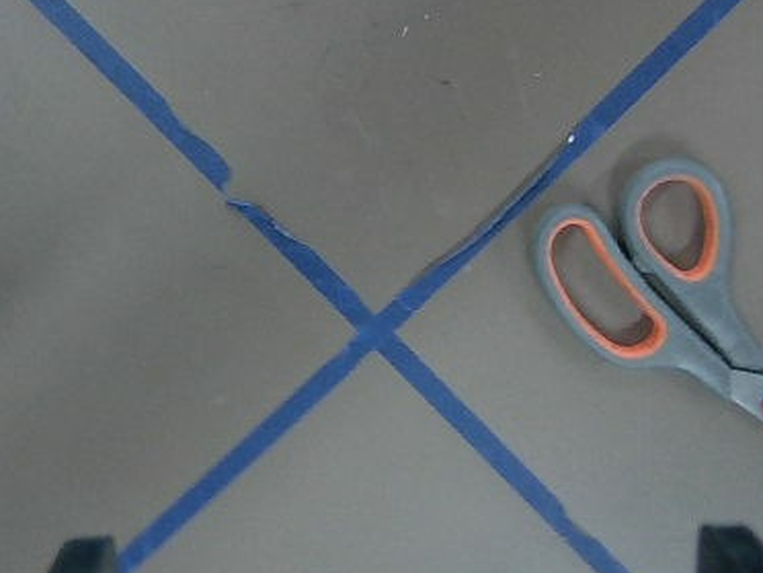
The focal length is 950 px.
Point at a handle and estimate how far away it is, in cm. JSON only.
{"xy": [698, 284], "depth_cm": 37.3}
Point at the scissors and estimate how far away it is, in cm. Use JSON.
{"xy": [698, 335], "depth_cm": 38.2}
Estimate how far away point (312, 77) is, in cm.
36.7
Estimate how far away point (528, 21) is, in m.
0.36
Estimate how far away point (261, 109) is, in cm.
36.9
